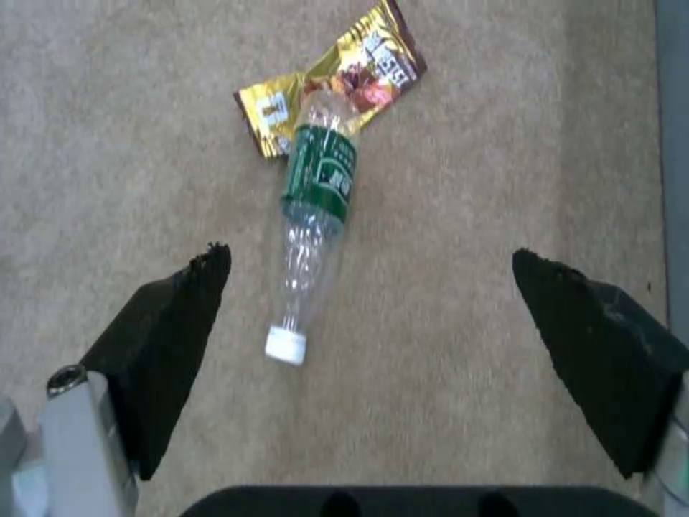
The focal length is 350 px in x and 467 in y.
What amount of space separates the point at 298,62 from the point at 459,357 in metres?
0.286

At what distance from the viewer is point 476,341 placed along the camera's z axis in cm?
32.7

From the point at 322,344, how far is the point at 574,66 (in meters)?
0.391

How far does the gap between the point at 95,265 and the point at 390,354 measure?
0.270m

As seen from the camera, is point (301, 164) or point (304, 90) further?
point (304, 90)

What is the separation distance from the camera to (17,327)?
0.956 ft

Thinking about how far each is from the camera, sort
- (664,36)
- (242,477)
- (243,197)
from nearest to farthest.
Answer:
(242,477), (243,197), (664,36)

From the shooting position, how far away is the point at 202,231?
32.7 centimetres

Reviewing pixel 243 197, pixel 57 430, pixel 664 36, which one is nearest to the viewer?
pixel 57 430

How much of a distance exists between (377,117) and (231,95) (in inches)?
6.09

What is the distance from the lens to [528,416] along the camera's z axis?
31.4 centimetres

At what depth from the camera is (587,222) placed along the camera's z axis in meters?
0.370

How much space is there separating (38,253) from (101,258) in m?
0.053

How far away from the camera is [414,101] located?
38.6 centimetres

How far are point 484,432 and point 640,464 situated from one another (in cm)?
25.0

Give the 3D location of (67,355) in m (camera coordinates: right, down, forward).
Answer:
(-0.232, 0.059, 0.290)

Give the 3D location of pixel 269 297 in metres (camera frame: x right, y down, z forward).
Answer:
(-0.069, 0.026, 0.319)

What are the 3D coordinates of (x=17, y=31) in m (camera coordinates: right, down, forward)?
(-0.337, -0.177, 0.360)

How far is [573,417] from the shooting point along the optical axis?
0.318 m

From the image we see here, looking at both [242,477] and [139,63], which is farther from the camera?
[139,63]

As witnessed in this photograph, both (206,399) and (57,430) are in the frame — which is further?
(206,399)

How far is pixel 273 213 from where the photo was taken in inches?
13.34

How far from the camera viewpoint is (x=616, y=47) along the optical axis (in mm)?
433
